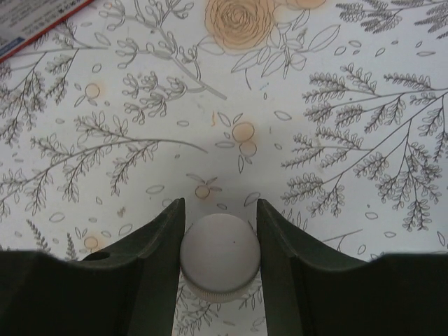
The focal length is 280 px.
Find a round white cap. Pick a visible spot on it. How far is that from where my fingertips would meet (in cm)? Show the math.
Where the fingertips would meet: at (221, 206), depth ≈ 14.9 cm
Round white cap: at (220, 248), depth ≈ 12.1 cm
Ahead = object depth − fingertip depth = 12.1 − 14.9 = -2.8 cm
Right of the fingertips ≈ 0.0 cm
Down from the fingertips ≈ 1.5 cm
Straight-line distance = √(ahead² + right² + down²) = √((-2.8)² + 0.0² + 1.5²) = 3.2 cm
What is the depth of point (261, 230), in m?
0.134
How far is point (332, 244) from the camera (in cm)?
15.9
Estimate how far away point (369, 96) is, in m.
0.152
